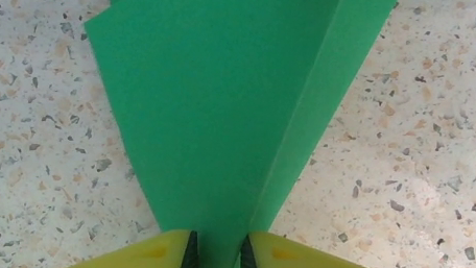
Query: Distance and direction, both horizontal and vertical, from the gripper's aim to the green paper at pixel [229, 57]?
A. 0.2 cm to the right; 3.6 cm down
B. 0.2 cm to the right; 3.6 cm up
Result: B.
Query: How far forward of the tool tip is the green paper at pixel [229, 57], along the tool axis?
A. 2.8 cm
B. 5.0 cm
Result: A.
